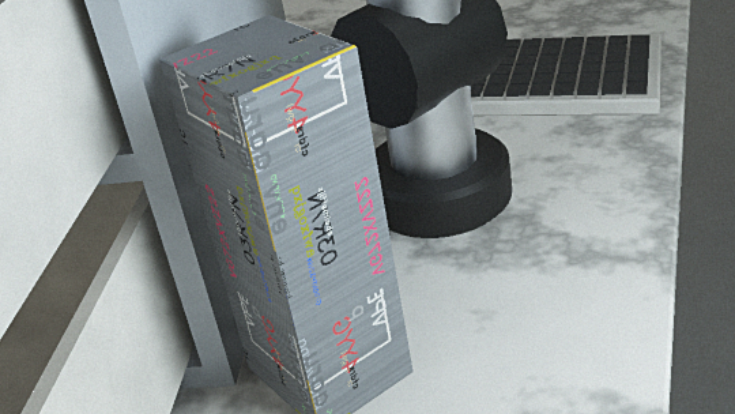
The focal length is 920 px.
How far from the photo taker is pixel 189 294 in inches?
19.62

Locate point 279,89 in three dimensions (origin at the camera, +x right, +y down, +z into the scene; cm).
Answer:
(-3.8, -5.1, 39.6)

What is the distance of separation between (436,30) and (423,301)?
16.6 centimetres

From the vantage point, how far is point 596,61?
77.6cm

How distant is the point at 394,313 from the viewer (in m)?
0.491

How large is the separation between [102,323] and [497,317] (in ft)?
0.759

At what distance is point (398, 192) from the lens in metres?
0.614

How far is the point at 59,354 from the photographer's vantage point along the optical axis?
1.294ft

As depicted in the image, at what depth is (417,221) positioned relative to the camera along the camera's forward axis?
2.018 ft

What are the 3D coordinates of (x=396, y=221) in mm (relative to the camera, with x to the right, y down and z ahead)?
(20, 10, 623)

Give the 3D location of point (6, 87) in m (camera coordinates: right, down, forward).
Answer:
(-0.141, -0.046, 0.358)

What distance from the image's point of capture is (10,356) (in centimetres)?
55.8

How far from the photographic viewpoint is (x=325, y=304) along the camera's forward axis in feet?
1.502

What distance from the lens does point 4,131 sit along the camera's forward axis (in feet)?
1.163
